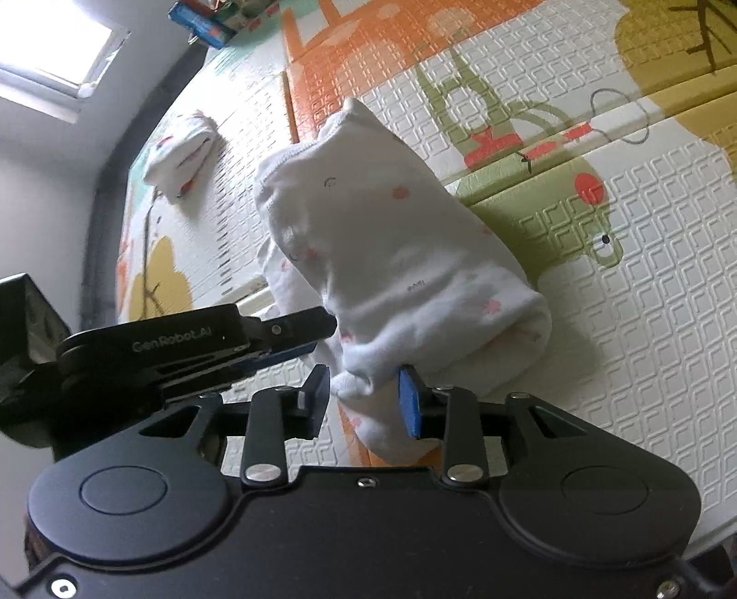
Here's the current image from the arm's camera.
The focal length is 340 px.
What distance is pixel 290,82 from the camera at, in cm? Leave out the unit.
34.9
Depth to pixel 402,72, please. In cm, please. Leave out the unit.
26.2
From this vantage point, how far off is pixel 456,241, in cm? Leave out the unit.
16.6
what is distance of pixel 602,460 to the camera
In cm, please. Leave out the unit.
5.3
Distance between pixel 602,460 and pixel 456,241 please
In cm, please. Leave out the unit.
12.8
